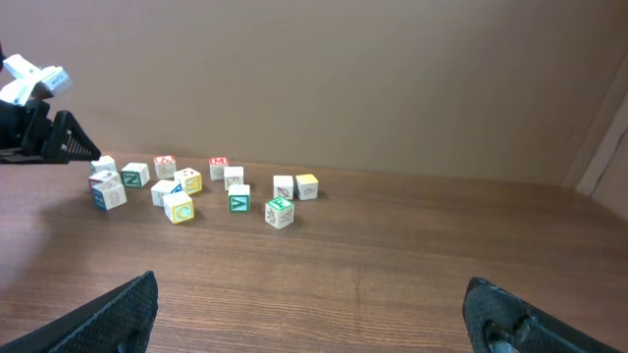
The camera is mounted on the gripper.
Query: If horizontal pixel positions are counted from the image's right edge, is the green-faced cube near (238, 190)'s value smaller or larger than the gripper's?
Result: larger
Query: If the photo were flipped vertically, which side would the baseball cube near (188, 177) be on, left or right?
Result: left
